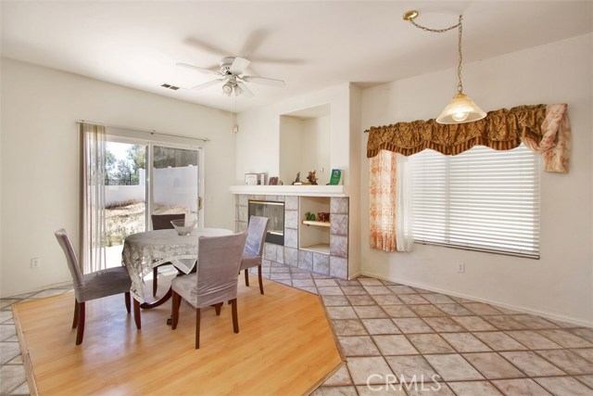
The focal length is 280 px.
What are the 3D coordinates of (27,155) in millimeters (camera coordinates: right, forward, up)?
(-3180, 3271, 504)

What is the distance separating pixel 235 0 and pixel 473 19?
2.02m

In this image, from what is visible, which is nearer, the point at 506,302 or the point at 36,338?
the point at 36,338

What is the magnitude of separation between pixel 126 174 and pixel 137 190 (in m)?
0.28

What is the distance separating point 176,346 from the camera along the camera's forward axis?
2.27m

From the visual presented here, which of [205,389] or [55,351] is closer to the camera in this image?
[205,389]

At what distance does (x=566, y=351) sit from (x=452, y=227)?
150cm

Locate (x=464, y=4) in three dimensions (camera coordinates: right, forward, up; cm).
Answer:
(133, 218, 153)

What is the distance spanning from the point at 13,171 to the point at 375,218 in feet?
14.6

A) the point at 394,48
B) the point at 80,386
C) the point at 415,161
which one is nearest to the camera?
the point at 80,386

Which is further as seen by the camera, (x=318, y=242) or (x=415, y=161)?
(x=318, y=242)

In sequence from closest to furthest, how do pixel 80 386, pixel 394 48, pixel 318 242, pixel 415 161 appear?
pixel 80 386
pixel 394 48
pixel 415 161
pixel 318 242

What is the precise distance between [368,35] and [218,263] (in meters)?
2.52

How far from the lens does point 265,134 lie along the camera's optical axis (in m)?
5.05

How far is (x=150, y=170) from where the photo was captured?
14.2 ft

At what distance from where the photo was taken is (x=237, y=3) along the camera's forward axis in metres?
2.19

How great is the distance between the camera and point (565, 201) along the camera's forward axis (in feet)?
8.94

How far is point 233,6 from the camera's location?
2238 mm

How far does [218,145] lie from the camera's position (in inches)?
206

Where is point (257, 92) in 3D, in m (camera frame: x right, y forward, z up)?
(-0.61, 4.32, 1.65)

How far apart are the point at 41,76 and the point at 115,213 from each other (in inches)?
73.9

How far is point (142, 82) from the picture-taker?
12.7 feet

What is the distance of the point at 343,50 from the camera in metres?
2.96
